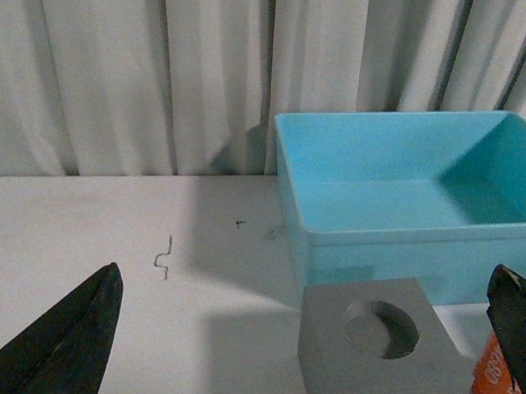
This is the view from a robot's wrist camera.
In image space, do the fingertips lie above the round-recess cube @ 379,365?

yes

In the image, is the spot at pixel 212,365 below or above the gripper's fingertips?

below

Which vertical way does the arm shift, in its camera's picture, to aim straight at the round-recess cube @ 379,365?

down

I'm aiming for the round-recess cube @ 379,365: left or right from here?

right

